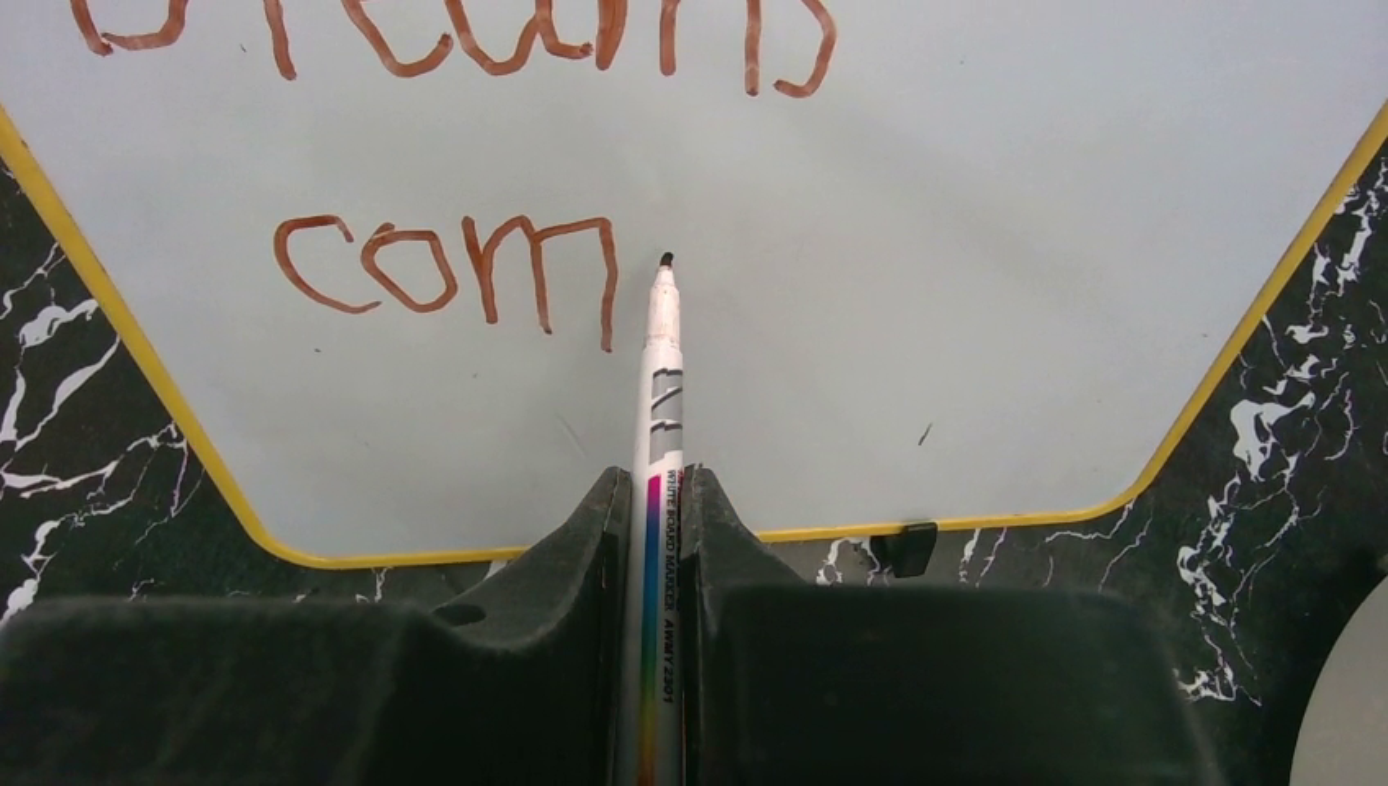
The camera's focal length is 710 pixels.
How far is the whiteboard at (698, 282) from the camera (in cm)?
20.7
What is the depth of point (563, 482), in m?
0.254
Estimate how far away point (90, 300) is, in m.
0.299
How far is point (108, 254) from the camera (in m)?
0.181
